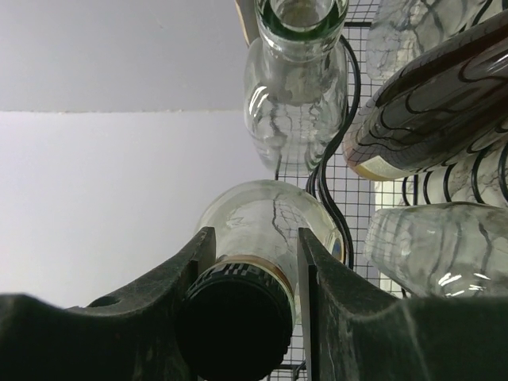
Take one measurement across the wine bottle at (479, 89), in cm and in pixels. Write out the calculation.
Actual size ≈ 5.7 cm
Opposite edges: (451, 39), (504, 133)
Size in the image = √((504 − 451)² + (133 − 39)²) = 108 px
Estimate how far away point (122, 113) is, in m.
0.654
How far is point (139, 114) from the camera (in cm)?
65.1
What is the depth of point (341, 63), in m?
0.165
